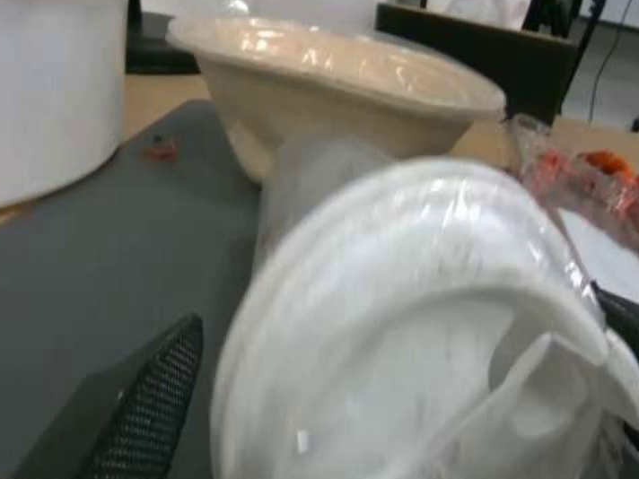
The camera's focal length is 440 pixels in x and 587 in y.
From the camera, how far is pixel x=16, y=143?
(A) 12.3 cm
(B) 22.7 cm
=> B
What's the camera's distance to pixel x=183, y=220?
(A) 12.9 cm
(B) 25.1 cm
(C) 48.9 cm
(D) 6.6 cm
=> B
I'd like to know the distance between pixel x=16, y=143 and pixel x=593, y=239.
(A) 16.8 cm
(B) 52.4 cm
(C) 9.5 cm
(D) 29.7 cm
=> D
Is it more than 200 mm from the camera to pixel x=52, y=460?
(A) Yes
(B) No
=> B
